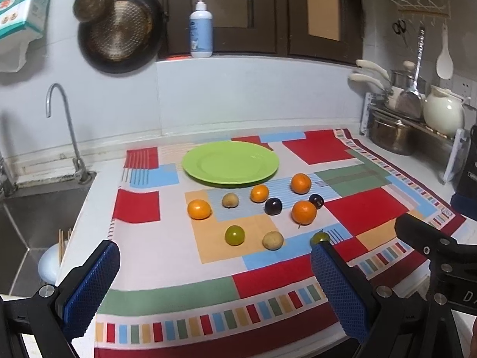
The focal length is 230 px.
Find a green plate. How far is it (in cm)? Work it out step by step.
Location: (230, 162)
Endpoints: (181, 161), (279, 165)
Span in the image = sqrt((279 - 181)**2 + (165 - 161)**2) = 98 px
Real span ~ 22.0 cm
Distance from the camera = focal length * real span / span in the image = 230 * 22.0 / 98 = 51.6 cm
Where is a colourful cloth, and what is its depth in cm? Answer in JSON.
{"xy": [366, 211], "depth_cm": 36.9}
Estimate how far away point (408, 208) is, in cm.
35.8
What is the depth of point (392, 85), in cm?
57.5
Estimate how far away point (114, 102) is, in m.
0.552
